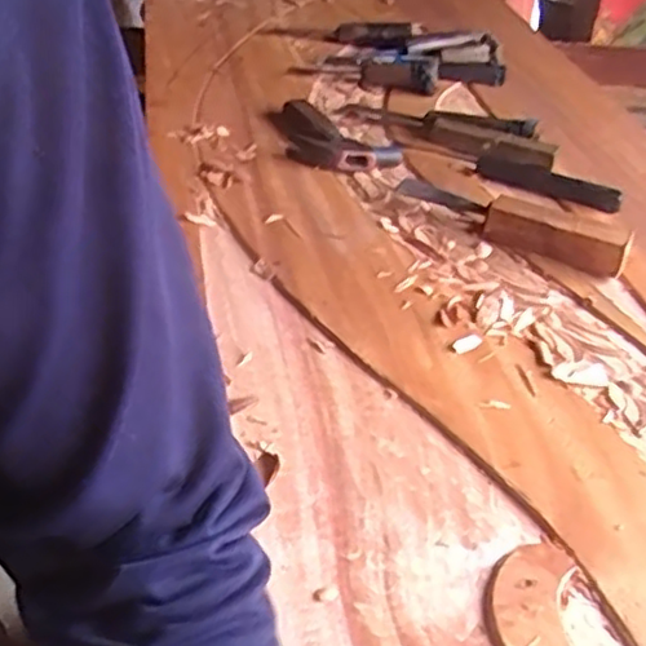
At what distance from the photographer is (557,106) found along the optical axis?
3.319ft

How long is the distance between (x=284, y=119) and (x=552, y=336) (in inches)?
15.95

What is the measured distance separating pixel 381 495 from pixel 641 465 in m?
0.177

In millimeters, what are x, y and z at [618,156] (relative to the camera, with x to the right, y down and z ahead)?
(335, -186, 881)

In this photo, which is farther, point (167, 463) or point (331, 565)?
point (331, 565)

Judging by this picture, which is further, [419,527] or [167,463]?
[419,527]

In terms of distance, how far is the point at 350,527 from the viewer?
456 millimetres

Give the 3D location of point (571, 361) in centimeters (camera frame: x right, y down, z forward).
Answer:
(18.8, 2.9, 58.1)

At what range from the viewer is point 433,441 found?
51.9 cm

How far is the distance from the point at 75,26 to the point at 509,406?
0.408 metres

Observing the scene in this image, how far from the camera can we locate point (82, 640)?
0.307 metres

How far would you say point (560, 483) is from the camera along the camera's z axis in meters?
0.485

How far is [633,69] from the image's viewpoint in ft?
3.905

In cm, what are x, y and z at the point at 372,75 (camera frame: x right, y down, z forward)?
(6.5, -30.5, 100.0)

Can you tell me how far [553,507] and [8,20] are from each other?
394 millimetres

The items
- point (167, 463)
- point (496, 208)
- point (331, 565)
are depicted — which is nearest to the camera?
point (167, 463)

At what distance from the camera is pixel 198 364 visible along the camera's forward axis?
320 millimetres

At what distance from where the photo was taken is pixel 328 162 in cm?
80.6

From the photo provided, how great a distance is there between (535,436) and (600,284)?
21.4cm

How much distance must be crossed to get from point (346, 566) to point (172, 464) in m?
0.163

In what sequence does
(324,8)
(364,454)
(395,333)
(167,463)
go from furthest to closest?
(324,8) > (395,333) > (364,454) > (167,463)

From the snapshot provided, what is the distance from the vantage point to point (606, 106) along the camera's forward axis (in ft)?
3.198

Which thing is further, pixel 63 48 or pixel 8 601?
pixel 8 601
